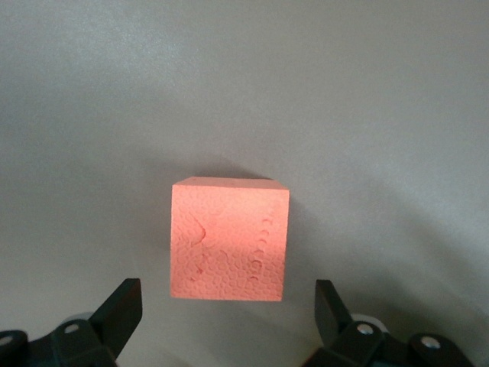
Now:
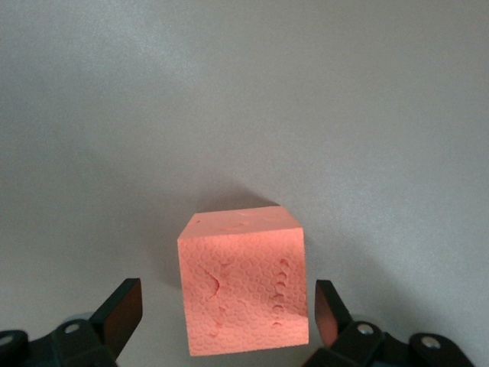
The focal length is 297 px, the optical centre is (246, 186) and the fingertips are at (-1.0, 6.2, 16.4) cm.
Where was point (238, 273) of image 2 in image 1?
[225, 224]
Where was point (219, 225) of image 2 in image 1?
[212, 182]
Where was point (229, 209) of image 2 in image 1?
[223, 177]
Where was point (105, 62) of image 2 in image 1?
[91, 55]
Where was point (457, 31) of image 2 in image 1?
out of view
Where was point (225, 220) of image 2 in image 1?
[218, 181]
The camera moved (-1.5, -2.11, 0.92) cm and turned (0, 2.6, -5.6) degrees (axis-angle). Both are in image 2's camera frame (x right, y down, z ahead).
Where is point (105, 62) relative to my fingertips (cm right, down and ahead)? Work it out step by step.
Same point in image 1: (91, 55)
Lens distortion: small
Without the rotation = (91, 55) rotated by (0, -2.6, 5.6) degrees = (87, 36)
Parallax in y = 36 - 62 = -26 px
Pixels from centre = 36 - 186 = -150 px
Depth = (focal length * move down - pixels from centre * move ahead) / parallax = (297 * (-2.11) - (-150) * 0.92) / (-26) = (-626.67 - (-138)) / (-26) = -488.67 / (-26) = 18.8 cm
Right of the camera ~ -9.1 cm
Down from the camera ~ -8.0 cm
From the fingertips = (right, down, depth) - fingertips = (-9.1, -8.0, 18.8) - (-1.0, 6.2, 16.4) = (-8.1, -14.2, 2.4) cm
Between the fingers? no
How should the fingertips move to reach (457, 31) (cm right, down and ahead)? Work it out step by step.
Same point in image 1: out of view, so can't triangulate
Depth ~ 19.1 cm
Right of the camera ~ 13.7 cm
Down from the camera ~ -10.1 cm
From the fingertips = (right, down, depth) - fingertips = (13.7, -10.1, 19.1) - (-1.0, 6.2, 16.4) = (14.7, -16.3, 2.7) cm
Between the fingers? no
